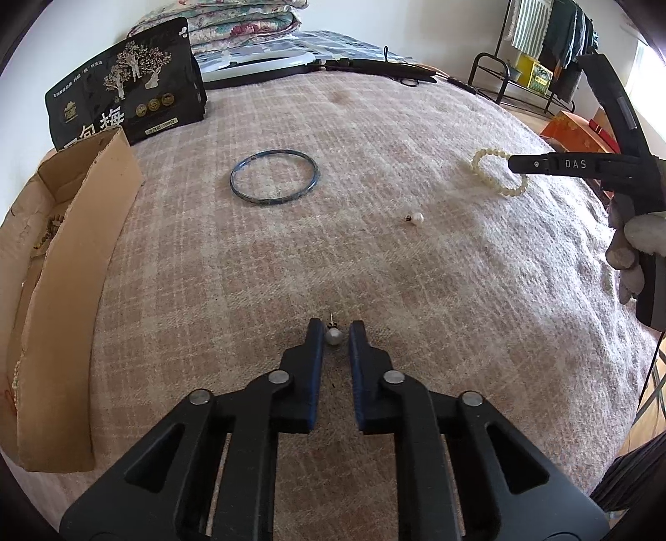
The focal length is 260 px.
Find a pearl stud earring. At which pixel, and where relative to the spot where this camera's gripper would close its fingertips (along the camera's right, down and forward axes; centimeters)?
(333, 336), offset (0.0, 0.1, -1.1)

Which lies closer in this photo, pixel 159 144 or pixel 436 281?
pixel 436 281

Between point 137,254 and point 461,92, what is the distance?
563mm

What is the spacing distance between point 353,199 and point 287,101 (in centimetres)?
20.1

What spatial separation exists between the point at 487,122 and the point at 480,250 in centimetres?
27.9

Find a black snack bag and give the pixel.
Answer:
(125, 95)

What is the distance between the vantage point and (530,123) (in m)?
1.31

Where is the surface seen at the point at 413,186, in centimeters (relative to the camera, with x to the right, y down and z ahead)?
(6.2, -6.0, 18.9)

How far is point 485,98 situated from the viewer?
0.40 meters

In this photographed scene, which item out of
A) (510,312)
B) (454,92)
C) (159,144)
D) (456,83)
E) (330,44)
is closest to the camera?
(510,312)

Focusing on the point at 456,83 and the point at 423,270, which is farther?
the point at 456,83

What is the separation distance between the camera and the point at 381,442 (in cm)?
9.6

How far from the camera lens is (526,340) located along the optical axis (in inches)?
4.85

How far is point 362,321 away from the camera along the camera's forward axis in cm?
11.7

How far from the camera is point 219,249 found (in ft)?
0.48

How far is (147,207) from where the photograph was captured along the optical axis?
0.17 meters

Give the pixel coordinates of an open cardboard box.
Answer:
(62, 291)

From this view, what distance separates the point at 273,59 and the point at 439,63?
68.29 inches

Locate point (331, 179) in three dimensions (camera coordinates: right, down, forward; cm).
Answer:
(-0.1, -6.2, 18.7)

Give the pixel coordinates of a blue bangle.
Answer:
(274, 176)

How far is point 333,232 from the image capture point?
158 mm
